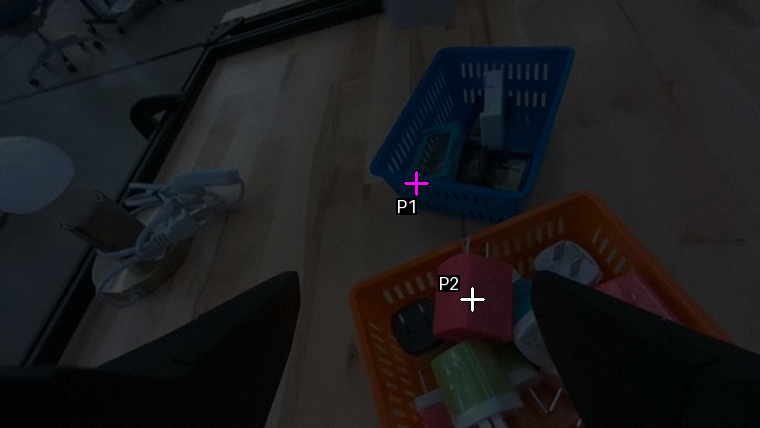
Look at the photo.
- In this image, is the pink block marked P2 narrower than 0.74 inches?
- No.
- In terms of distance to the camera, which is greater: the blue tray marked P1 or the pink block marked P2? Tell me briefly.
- Looks like the blue tray.
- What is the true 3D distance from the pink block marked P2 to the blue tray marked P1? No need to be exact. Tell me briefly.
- Close to 4 inches.
